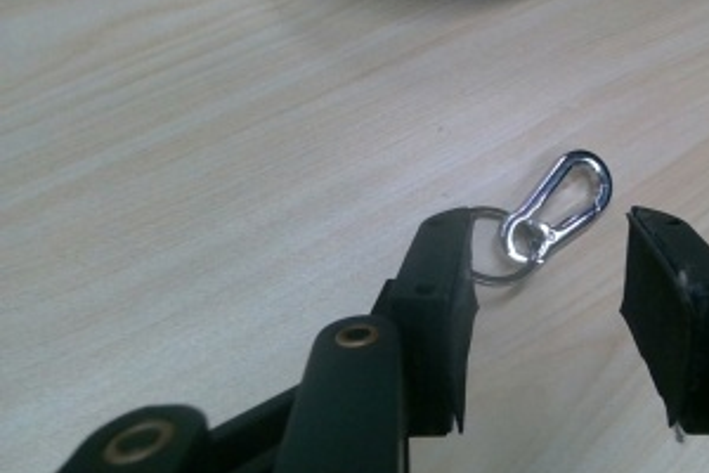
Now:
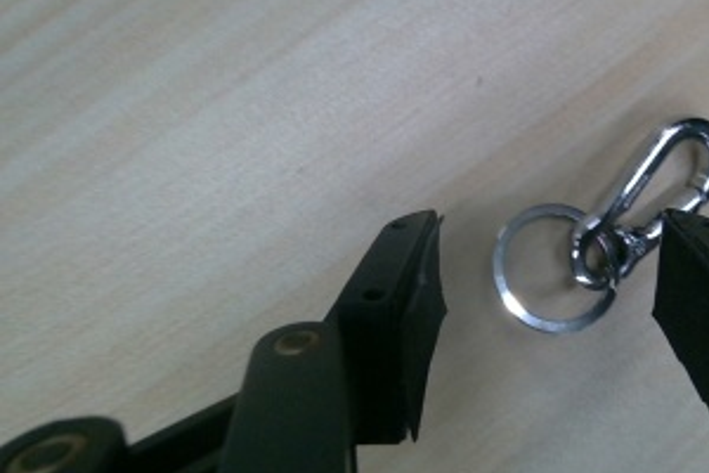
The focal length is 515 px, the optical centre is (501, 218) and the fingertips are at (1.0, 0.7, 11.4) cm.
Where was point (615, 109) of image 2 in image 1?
[534, 152]
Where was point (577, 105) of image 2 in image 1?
[509, 147]
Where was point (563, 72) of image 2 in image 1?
[498, 127]
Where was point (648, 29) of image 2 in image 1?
[555, 107]
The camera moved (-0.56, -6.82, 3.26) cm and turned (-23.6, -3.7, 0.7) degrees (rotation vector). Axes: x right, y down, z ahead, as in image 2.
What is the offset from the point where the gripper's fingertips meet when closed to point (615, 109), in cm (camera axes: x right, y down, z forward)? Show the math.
Same point in image 1: (534, 152)
Lens distortion: small
Without the rotation = (534, 152) rotated by (23.6, 3.7, -0.7) degrees = (574, -92)
Disparity in y = -92 − 109 = -201 px
Pixels from centre = -92 − 218 = -310 px
Depth = (focal length × move down − pixels from centre × move ahead) / disparity = (515 × (-6.82) − (-310) × 3.26) / (-201) = (-3512.3 − (-1010.6)) / (-201) = -2501.7 / (-201) = 12.4 cm
Right of the camera = (x − centre x) × depth / focal length = (615 − 501) × 12.4 / 515 = 2.7 cm
Down from the camera = (y − centre y) × depth / focal length = (109 − 218) × 12.4 / 515 = -2.6 cm
From the fingertips = (right, down, depth) − fingertips = (2.7, -2.6, 12.4) − (1.0, 0.7, 11.4) = (1.7, -3.3, 1.0) cm
Would closing now pinch that exact spot? no
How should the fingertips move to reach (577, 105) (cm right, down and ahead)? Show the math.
Same point in image 1: (509, 147)
Lens distortion: small
Without the rotation = (509, 147) rotated by (23.6, 3.7, -0.7) degrees = (544, -98)
Disparity in y = -98 − 105 = -203 px
Pixels from centre = -98 − 218 = -316 px
Depth = (focal length × move down − pixels from centre × move ahead) / disparity = (515 × (-6.82) − (-316) × 3.26) / (-203) = (-3512.3 − (-1030.16)) / (-203) = -2482.14 / (-203) = 12.2 cm
Right of the camera = (x − centre x) × depth / focal length = (577 − 501) × 12.2 / 515 = 1.8 cm
Down from the camera = (y − centre y) × depth / focal length = (105 − 218) × 12.2 / 515 = -2.7 cm
From the fingertips = (right, down, depth) − fingertips = (1.8, -2.7, 12.2) − (1.0, 0.7, 11.4) = (0.8, -3.4, 0.8) cm
Would closing now pinch that exact spot? no
